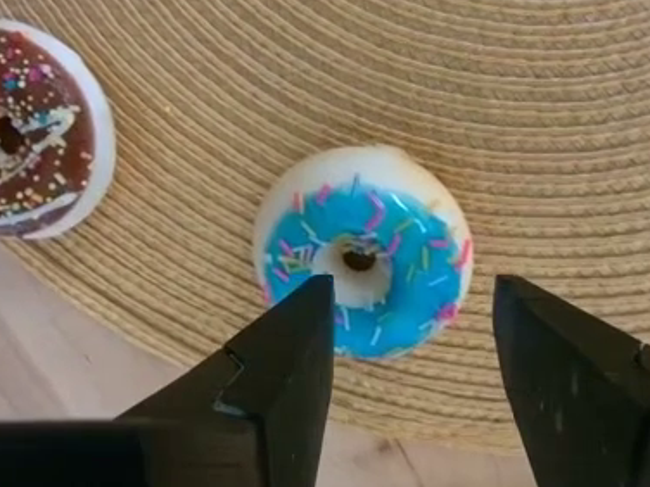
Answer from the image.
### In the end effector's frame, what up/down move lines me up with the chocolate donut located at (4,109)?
up 0.033 m

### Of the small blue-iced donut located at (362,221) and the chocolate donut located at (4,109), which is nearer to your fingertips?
small blue-iced donut

